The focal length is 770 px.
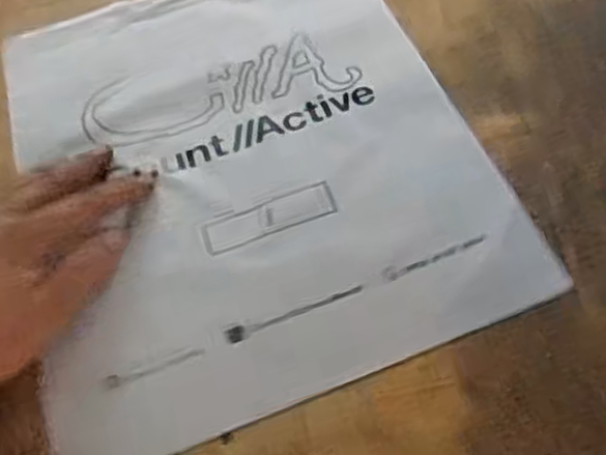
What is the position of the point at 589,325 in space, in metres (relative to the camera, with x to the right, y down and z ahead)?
(0.144, 0.050, 0.376)

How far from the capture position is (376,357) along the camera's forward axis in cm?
38.9

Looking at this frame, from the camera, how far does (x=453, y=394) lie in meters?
0.363

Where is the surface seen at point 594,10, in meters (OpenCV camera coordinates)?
(0.202, -0.150, 0.505)

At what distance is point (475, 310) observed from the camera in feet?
1.286

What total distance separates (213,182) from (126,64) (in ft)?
0.444

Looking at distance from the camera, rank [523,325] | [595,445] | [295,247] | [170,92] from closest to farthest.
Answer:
[595,445] → [523,325] → [295,247] → [170,92]

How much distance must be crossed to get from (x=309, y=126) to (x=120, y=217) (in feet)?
0.411

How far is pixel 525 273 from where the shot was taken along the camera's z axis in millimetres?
399

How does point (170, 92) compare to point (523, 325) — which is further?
point (170, 92)

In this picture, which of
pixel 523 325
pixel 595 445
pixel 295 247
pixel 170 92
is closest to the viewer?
pixel 595 445

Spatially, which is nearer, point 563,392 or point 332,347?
point 563,392

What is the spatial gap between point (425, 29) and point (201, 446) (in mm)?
304

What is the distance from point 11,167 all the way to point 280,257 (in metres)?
0.187

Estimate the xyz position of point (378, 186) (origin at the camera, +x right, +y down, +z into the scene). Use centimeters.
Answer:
(4.5, -2.4, 44.7)

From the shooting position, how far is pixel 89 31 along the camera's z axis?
575 mm

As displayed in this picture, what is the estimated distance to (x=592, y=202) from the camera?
414 mm

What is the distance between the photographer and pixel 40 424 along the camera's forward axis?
0.394 m

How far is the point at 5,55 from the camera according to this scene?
578 millimetres

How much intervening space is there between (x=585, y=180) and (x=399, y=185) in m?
0.107

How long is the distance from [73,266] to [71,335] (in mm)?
42

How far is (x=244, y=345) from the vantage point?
0.406m

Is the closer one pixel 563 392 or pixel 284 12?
pixel 563 392
